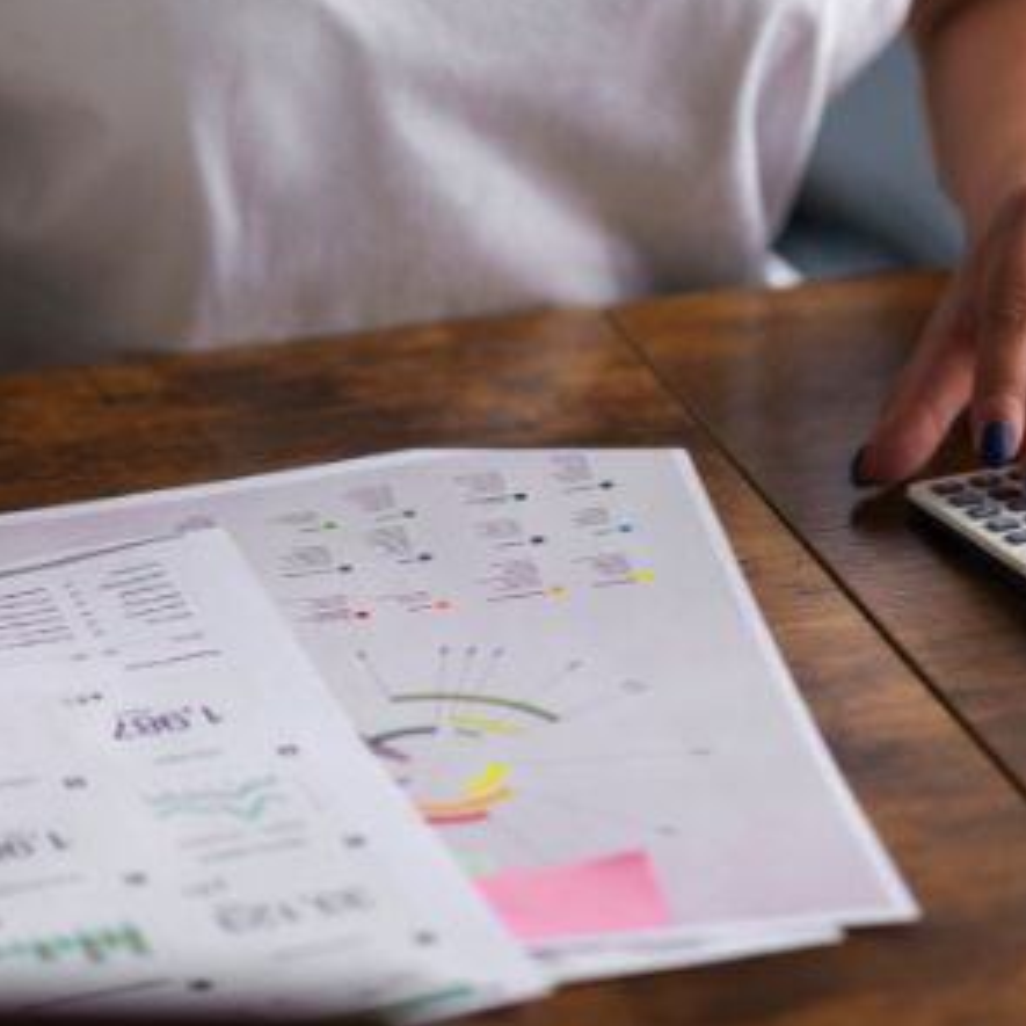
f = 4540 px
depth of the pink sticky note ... 1.134 m
